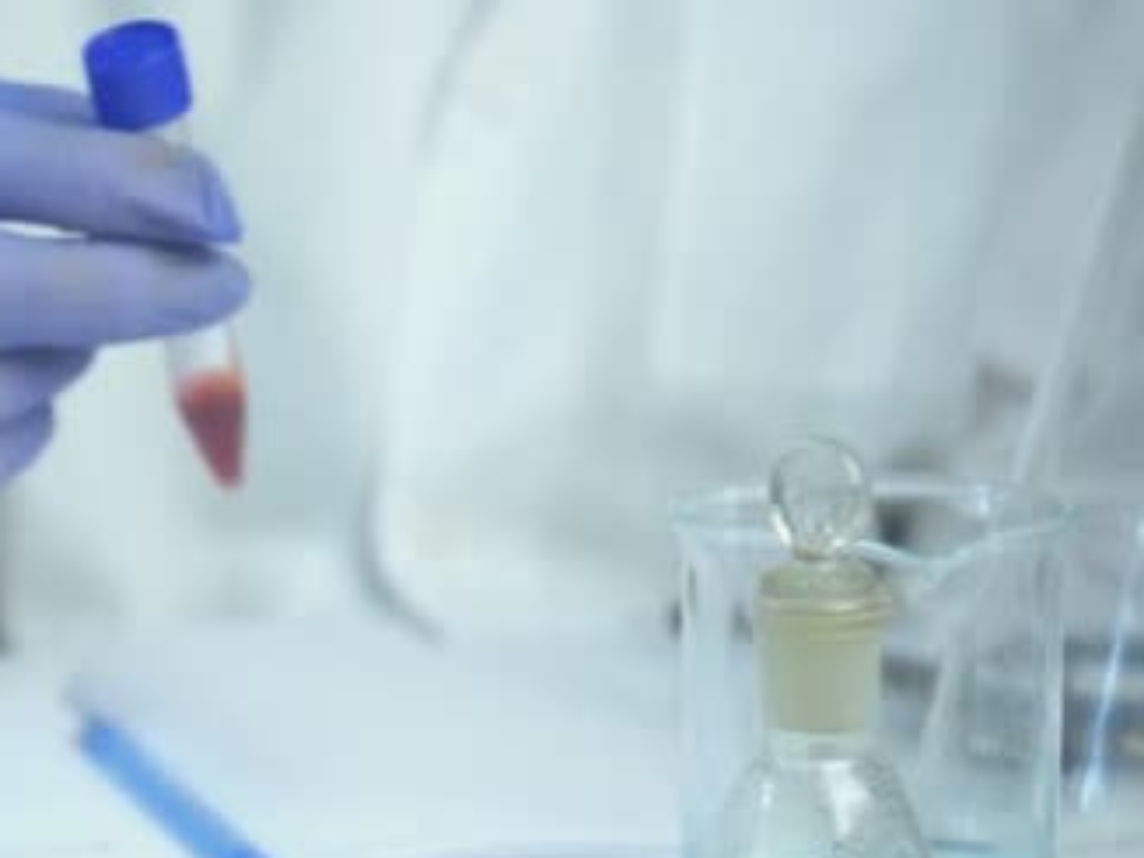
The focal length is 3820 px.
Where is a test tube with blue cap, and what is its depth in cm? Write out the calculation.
Location: (162, 110)
Endpoints: (127, 22), (232, 485)
Apparent size = sqrt((232 - 127)^2 + (485 - 22)^2) = 475 px
Real size: about 10.6 cm
Depth = focal length * real size / apparent size = 3820 * 10.6 / 475 = 85.2 cm
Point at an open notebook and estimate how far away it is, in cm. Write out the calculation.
Location: (397, 793)
Endpoints: (103, 765), (669, 807)
Apparent size = sqrt((669 - 103)^2 + (807 - 765)^2) = 568 px
Real size: about 13.6 cm
Depth = focal length * real size / apparent size = 3820 * 13.6 / 568 = 91.5 cm
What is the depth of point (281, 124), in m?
1.156
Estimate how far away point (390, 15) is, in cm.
115.2
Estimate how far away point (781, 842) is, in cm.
75.1
